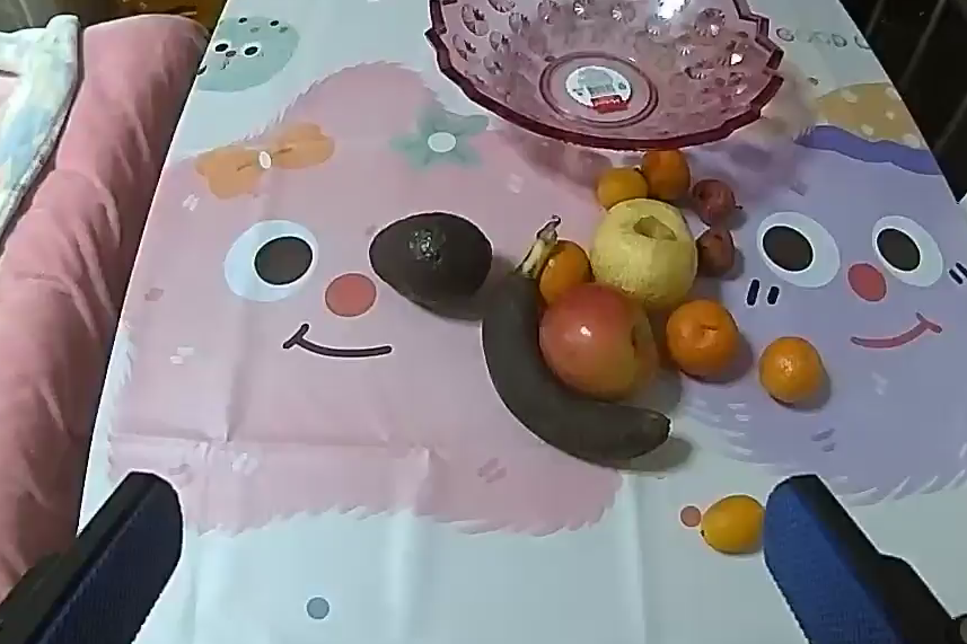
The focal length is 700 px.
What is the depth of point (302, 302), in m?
0.45
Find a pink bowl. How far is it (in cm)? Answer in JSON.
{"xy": [609, 46], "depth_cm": 58.9}
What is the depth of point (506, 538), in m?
0.37
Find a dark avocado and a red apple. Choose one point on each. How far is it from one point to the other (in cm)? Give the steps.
Dark avocado: pixel (433, 259), depth ≈ 41.3 cm
Red apple: pixel (596, 341), depth ≈ 36.9 cm
Offset in the image plane ≈ 10.0 cm
Depth offset = 41.3 - 36.9 = 4.4 cm
Distance = √(offset in the image plane² + depth offset²) = √(10.0² + 4.4²) = 10.9 cm
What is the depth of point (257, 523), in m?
0.37
